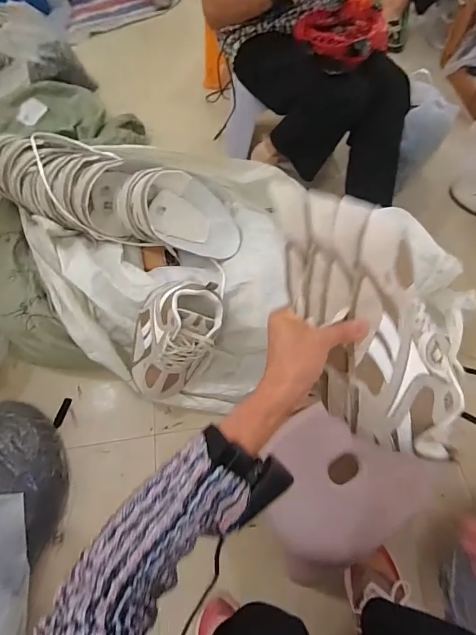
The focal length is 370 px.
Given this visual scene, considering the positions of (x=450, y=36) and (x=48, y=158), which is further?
(x=450, y=36)

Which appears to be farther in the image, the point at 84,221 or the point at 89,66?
the point at 89,66

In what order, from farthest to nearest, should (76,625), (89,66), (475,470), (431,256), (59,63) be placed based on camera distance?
(89,66)
(59,63)
(431,256)
(475,470)
(76,625)

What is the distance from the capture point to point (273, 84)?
0.931 m

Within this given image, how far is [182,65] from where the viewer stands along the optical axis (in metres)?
1.926

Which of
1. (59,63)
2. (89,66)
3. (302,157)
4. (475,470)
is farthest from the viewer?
(89,66)

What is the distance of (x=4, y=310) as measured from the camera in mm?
830

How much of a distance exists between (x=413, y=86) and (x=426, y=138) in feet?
0.467

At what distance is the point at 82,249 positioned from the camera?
0.762 m

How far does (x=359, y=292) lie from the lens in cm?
37.0

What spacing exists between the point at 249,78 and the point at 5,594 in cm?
119.4

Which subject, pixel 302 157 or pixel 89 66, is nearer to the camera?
pixel 302 157

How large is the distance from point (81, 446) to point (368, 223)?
0.724 meters

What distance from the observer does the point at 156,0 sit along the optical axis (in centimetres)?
176.5

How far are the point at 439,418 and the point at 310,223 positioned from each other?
0.732ft

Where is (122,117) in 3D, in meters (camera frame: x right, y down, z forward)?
(-0.384, -0.667, 1.185)

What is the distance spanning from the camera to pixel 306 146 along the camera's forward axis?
94.4 cm

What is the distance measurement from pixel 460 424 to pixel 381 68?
2.416 ft

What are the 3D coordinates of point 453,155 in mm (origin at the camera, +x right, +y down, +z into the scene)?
(616, -467, 1033)

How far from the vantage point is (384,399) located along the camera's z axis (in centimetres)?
36.8

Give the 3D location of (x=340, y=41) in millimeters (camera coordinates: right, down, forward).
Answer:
(218, -588, 747)

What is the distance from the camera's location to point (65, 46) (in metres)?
1.269

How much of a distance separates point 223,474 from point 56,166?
715 millimetres
